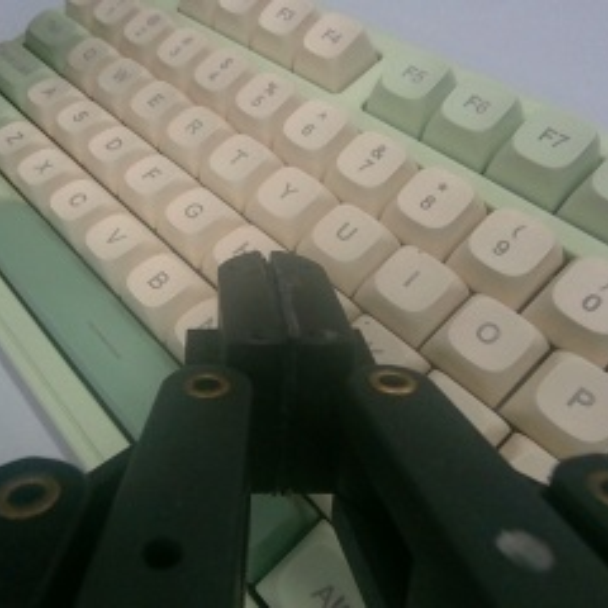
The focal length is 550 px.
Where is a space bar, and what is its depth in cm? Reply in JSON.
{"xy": [122, 361], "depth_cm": 12.2}
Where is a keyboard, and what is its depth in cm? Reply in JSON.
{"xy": [165, 135], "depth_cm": 15.6}
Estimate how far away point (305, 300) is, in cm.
9.0
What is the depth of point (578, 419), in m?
0.097
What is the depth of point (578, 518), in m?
0.055
